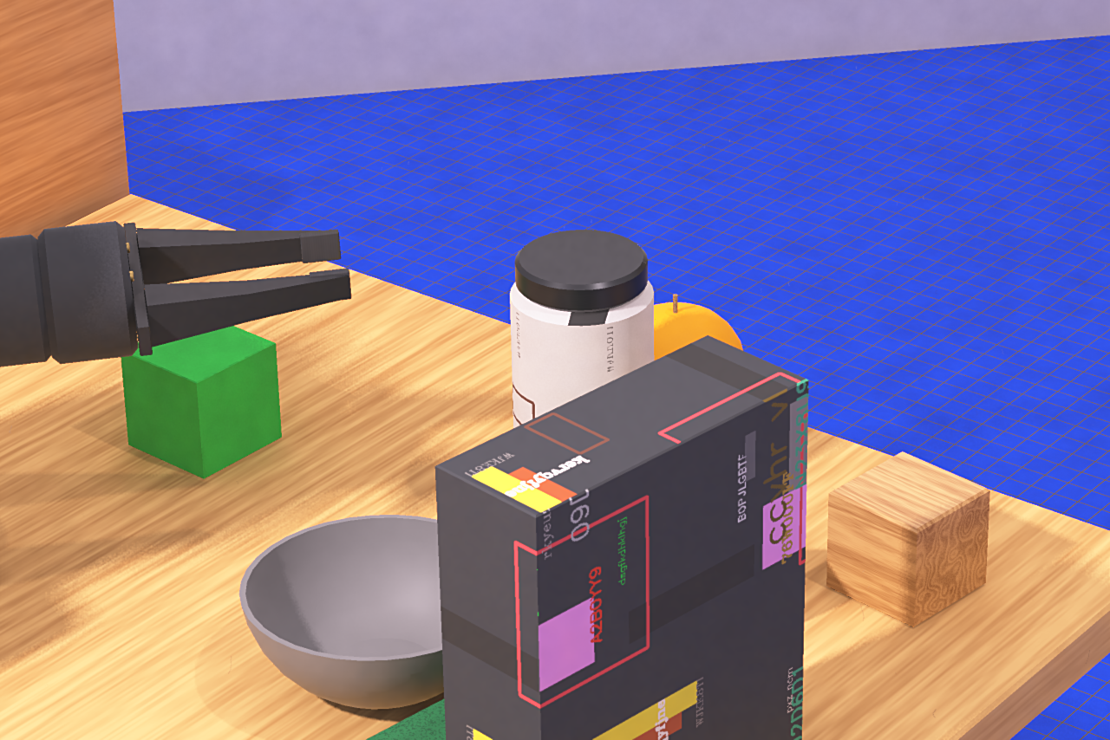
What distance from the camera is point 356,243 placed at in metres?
4.047

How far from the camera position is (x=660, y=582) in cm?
144.9

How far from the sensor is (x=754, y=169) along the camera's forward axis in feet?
13.813

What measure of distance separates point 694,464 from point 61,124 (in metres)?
0.752

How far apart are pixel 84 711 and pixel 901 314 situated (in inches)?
92.06

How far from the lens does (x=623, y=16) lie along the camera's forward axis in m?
4.443

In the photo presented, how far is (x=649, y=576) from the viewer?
4.730ft

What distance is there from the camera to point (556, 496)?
139.0 centimetres

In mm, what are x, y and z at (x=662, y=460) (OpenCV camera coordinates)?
(44, 37, 1422)

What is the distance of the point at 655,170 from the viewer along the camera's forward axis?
4.213m

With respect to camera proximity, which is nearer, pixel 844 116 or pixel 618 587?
pixel 618 587

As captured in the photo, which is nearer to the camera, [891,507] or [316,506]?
[891,507]

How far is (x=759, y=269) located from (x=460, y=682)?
2.539 m

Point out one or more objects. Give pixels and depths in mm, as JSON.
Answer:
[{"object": "bowl", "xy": [352, 609], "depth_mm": 1669}, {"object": "cube", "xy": [203, 399], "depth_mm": 1788}]

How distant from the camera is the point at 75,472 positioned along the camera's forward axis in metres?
1.816

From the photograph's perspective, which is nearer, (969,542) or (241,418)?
(969,542)

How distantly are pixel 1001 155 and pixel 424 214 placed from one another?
2.353ft

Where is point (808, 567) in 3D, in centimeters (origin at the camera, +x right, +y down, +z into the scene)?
(12.6, 9.9, 171.8)
